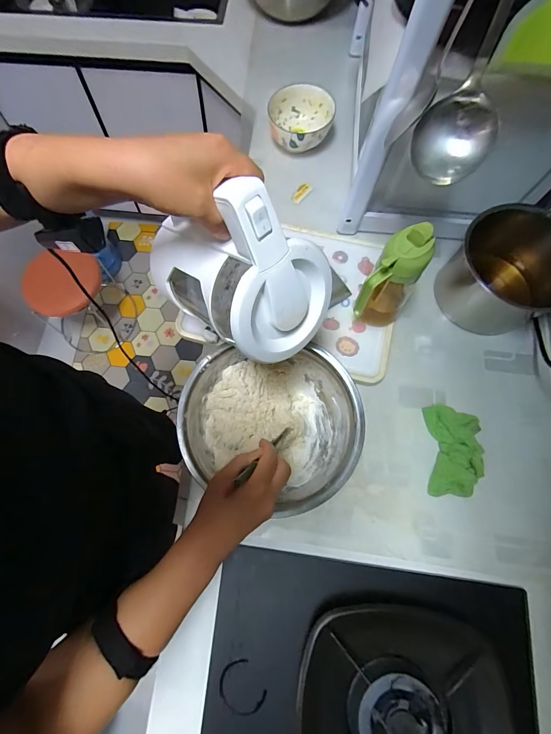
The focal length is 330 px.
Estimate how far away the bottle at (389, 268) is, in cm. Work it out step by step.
Edge pixels: (428, 222), (367, 324)
True size: about 18.6 cm
Apparent size = sqrt((428 - 367)^2 + (324 - 222)^2) = 119 px
Depth = focal length * true size / apparent size = 330 * 18.6 / 119 = 51.6 cm
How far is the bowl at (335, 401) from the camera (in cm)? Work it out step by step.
Edge pixels: (176, 431), (365, 431)
True size: about 29.6 cm
Apparent size = 365 - 176 = 189 px
Depth = focal length * true size / apparent size = 330 * 29.6 / 189 = 51.7 cm
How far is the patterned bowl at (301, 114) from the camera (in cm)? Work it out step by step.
Edge pixels: (300, 83), (300, 154)
True size: about 15.0 cm
Apparent size = 154 - 83 = 71 px
Depth = focal length * true size / apparent size = 330 * 15.0 / 71 = 69.7 cm
